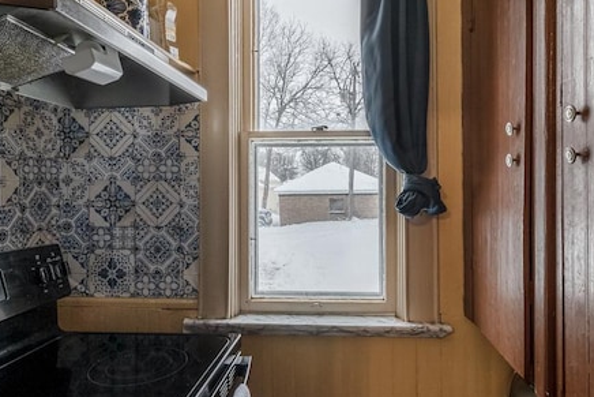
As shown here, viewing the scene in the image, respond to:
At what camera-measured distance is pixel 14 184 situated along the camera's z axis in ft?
4.56

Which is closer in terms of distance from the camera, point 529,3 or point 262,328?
point 529,3

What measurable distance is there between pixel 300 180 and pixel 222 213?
0.31 m

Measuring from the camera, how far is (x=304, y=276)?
5.23ft

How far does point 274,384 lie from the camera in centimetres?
149

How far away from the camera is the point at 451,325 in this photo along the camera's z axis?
1442 mm

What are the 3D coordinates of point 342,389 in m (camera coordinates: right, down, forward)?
(0.15, 0.64, 1.47)

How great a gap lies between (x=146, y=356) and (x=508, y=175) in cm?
104

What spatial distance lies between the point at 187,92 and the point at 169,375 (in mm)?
735

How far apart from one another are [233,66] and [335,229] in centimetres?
68

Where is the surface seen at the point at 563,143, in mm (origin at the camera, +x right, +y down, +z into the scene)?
(513, -105, 824)

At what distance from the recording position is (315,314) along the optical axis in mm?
1548

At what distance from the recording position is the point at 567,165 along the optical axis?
81 centimetres

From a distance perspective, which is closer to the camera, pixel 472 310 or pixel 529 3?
pixel 529 3

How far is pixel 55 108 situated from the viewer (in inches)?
60.1

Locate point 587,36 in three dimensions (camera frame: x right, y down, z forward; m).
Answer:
(0.50, -0.28, 0.74)

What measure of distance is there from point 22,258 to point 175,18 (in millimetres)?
853

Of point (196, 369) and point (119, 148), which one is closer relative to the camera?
point (196, 369)

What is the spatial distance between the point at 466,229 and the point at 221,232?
819 millimetres

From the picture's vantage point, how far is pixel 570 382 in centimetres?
81

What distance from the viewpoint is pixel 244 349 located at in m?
1.50
